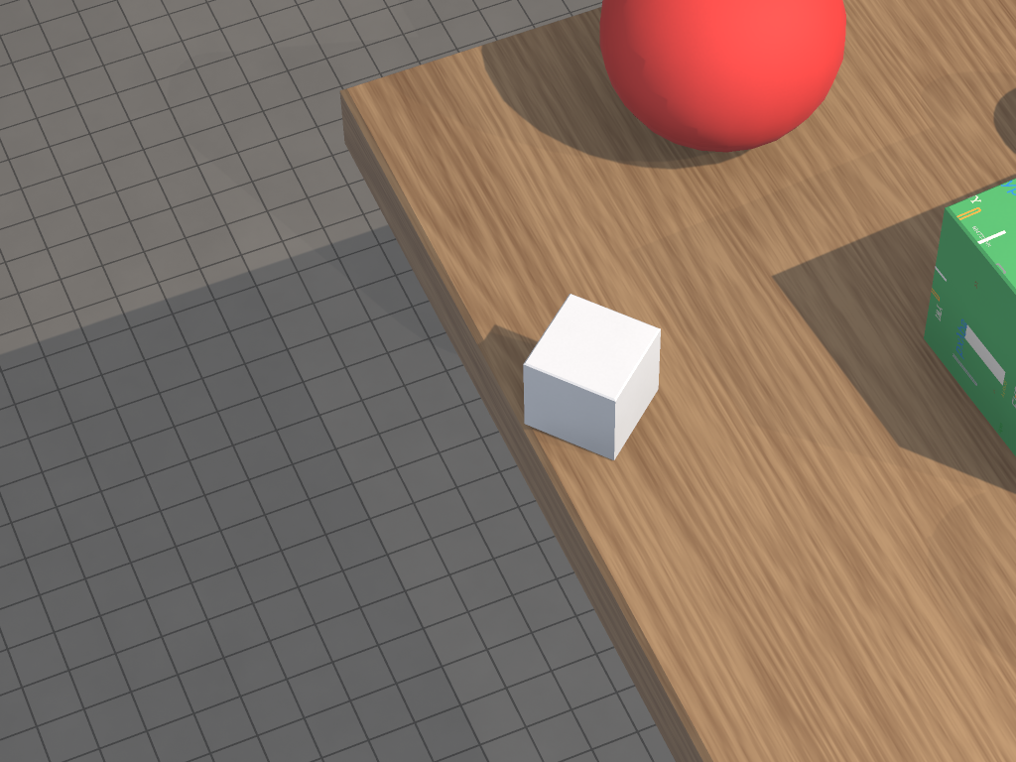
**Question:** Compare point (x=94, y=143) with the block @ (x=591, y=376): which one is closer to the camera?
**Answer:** The block @ (x=591, y=376) is closest.

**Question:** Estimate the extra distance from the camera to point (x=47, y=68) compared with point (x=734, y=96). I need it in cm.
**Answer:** Around 132.3 cm deeper.

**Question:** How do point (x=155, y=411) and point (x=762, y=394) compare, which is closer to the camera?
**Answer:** That would be point (x=762, y=394).

